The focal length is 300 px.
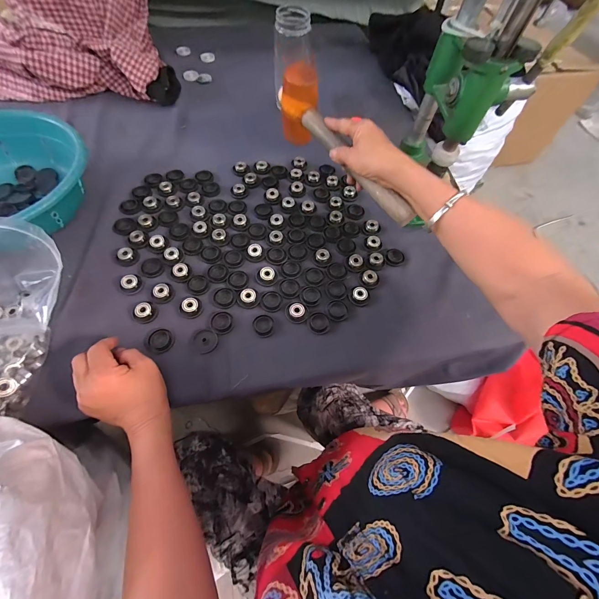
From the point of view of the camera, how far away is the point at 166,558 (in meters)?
0.260

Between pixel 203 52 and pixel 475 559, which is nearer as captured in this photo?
pixel 475 559

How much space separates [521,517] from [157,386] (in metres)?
0.353

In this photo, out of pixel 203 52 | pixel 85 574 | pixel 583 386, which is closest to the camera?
pixel 583 386

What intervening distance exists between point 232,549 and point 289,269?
0.379 metres

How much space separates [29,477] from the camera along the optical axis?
0.842 feet

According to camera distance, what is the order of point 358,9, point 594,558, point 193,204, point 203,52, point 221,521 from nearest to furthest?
point 594,558 → point 221,521 → point 193,204 → point 203,52 → point 358,9

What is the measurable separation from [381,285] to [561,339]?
9.55 inches

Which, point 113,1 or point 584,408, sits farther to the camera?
point 113,1

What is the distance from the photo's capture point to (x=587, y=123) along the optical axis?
5.088ft

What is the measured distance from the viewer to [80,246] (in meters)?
0.459

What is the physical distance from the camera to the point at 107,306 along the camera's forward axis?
0.417m

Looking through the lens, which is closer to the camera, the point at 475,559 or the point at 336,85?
the point at 475,559

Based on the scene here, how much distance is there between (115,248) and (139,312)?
13.5cm

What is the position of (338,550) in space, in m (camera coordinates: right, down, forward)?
(0.034, 0.213, 0.251)

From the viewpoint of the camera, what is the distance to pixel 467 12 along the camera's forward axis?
15.74 inches

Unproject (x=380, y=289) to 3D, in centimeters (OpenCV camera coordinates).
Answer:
(12.5, -1.5, 46.0)

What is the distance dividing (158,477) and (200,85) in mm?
793

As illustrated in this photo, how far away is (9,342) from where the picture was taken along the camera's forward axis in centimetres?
38.1

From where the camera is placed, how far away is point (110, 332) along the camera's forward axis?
397mm

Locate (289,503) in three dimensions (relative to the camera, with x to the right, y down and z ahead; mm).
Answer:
(-14, 288, 417)

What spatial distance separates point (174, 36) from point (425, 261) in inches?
35.60

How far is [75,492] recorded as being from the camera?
0.298m
